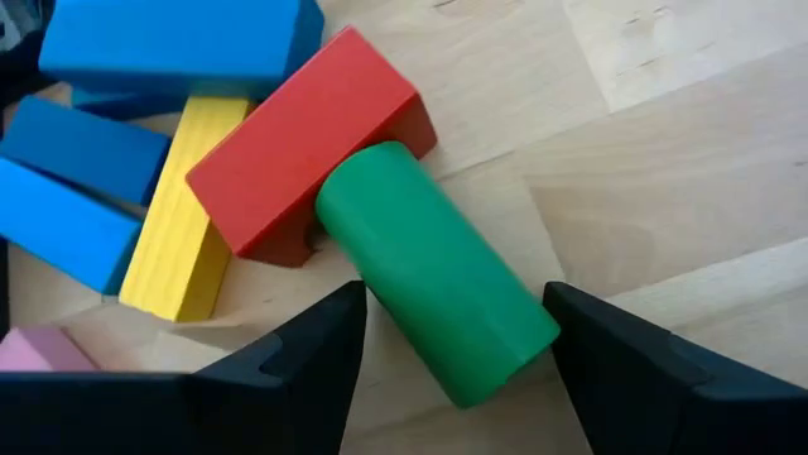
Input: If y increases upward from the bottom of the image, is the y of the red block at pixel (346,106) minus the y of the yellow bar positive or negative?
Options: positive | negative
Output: positive
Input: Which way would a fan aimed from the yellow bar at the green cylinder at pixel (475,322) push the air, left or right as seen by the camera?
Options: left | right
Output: right
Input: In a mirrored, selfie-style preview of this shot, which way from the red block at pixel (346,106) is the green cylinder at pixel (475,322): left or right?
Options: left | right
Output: left
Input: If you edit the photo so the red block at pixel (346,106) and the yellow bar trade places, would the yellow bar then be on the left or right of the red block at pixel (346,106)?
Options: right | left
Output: right
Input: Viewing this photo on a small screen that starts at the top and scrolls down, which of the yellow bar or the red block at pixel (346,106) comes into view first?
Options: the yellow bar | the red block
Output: the red block
